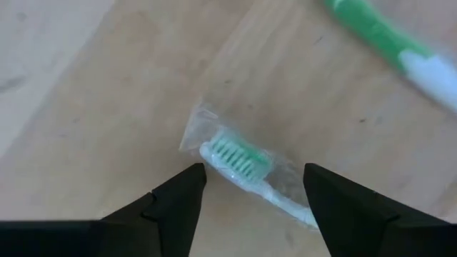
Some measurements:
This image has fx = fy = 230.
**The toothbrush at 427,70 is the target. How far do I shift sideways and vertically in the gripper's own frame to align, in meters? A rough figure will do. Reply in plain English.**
The gripper should go 0.08 m to the right and 0.05 m up.

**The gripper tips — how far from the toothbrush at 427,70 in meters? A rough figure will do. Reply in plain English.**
Around 0.09 m, I'd say.

